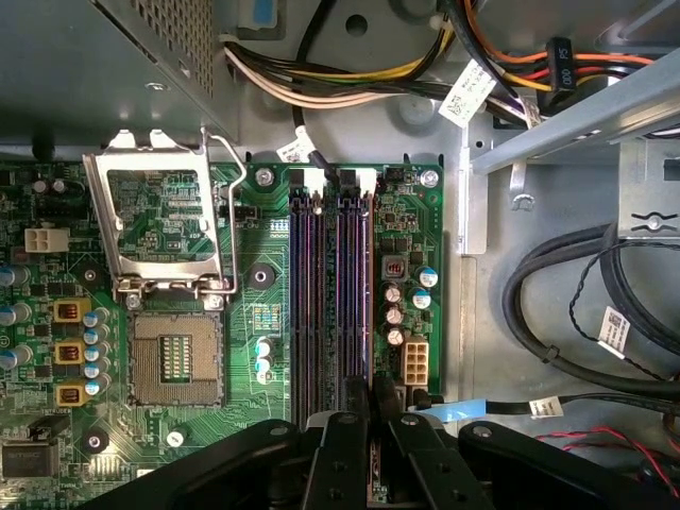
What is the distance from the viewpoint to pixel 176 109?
0.136 metres

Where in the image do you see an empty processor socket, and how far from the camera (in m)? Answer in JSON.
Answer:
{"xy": [175, 356], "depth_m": 0.185}

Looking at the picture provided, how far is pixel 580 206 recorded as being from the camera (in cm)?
20.0

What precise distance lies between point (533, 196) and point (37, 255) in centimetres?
22.7

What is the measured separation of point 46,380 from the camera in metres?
0.185

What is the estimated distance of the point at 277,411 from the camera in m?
0.189

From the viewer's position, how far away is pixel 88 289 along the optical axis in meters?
0.184

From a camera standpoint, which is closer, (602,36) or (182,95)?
(182,95)

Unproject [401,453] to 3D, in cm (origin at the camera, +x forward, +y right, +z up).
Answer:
(10.2, 1.5, -4.7)

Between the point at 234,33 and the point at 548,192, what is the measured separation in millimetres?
162

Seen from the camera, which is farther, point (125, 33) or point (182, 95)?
point (182, 95)

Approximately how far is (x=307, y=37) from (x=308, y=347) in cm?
13.8

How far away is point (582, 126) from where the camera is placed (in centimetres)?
10.8

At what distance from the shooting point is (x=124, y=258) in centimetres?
17.6

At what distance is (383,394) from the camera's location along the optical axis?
0.475 feet

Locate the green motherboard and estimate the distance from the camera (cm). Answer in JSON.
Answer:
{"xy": [266, 320], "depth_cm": 18.6}

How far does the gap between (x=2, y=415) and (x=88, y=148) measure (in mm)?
126

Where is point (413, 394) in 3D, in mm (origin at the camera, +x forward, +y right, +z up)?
(179, 31, -58)

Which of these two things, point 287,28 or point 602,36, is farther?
point 287,28
